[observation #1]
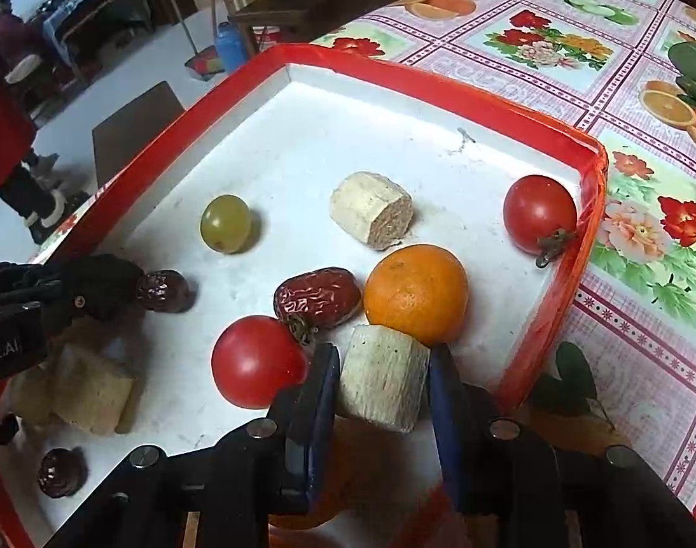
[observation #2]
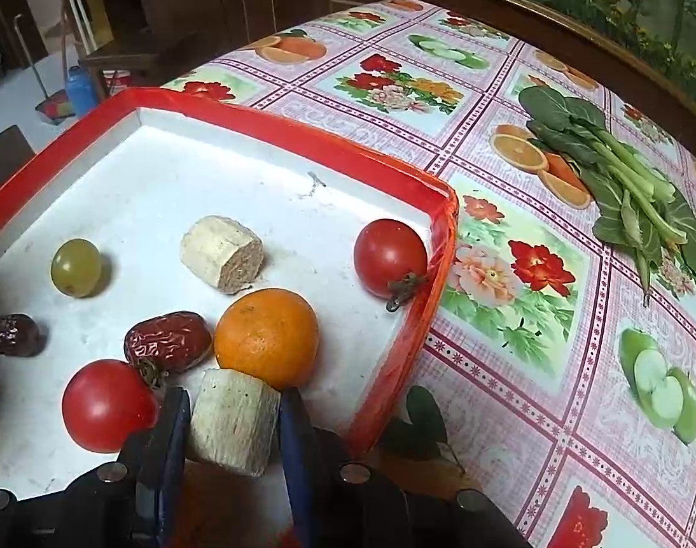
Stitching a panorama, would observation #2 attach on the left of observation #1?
No

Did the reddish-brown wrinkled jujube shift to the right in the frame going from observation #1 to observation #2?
No

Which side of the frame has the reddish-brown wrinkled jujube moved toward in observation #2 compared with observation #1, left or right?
Left

